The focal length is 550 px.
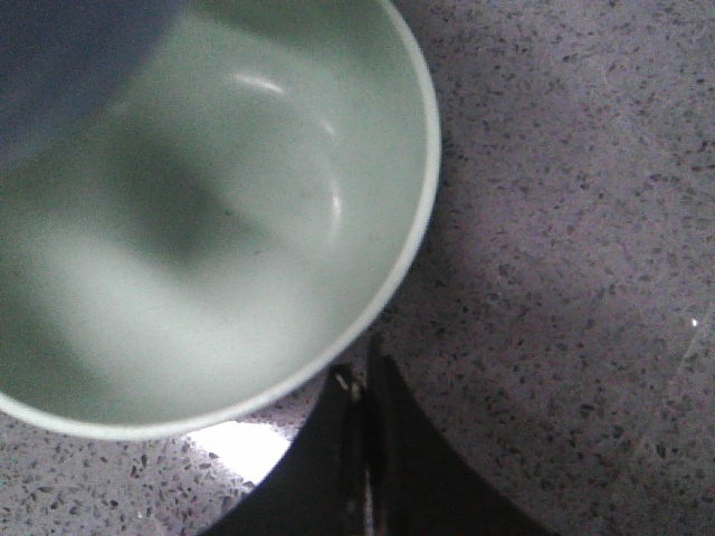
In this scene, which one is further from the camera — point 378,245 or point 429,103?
point 378,245

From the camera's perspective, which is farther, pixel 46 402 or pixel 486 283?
pixel 486 283

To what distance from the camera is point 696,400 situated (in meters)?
0.154

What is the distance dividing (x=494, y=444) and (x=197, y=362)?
3.41 inches

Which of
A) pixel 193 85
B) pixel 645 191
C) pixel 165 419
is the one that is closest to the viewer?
pixel 165 419

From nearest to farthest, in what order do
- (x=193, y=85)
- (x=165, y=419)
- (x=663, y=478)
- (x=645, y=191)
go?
(x=165, y=419), (x=663, y=478), (x=645, y=191), (x=193, y=85)

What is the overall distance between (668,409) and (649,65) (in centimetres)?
11.1

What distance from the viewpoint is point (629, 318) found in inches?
6.34

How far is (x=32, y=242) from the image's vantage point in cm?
15.6

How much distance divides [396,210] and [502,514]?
0.307 ft

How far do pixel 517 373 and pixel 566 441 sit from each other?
22mm

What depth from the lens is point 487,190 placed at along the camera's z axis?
0.578 ft

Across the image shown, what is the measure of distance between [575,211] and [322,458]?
0.411ft

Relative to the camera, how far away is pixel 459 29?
194 mm

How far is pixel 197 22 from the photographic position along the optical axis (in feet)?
0.654

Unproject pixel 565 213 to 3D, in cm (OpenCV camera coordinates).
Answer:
(6.4, -1.3, 17.2)

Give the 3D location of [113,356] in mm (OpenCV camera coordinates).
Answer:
(-67, 27, 150)

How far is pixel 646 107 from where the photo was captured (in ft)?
0.589

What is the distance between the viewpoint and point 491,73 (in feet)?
0.617

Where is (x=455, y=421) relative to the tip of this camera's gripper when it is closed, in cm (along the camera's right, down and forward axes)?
(2.6, 1.5, 4.0)

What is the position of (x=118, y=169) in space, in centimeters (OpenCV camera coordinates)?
(-8.1, -2.9, 18.4)

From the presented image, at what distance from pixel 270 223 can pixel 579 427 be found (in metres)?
0.109

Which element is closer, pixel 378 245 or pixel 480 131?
pixel 378 245

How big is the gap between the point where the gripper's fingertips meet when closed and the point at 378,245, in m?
0.053

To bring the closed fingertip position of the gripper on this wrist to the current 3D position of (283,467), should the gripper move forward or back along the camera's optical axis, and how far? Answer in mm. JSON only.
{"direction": "back", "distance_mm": 40}

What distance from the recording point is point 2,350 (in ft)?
0.420

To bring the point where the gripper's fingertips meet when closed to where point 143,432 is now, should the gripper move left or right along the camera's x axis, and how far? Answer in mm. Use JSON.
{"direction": "left", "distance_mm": 43}
